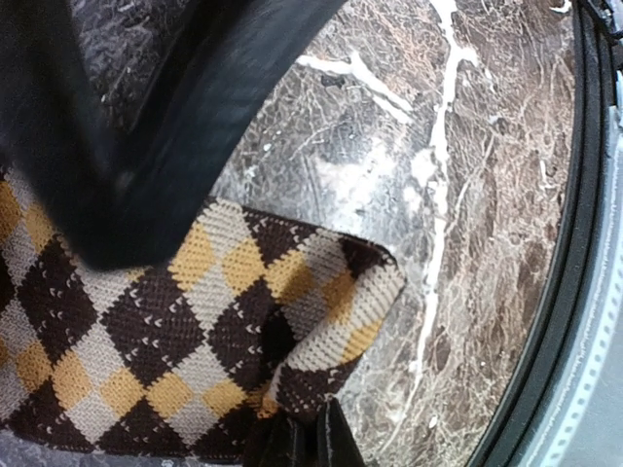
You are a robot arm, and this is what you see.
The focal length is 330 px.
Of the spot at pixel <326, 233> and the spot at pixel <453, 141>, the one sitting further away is the spot at pixel <453, 141>.
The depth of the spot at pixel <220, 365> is 86 mm.
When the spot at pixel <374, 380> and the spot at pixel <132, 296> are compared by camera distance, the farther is the spot at pixel <374, 380>.
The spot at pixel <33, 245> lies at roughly 72 mm from the camera.
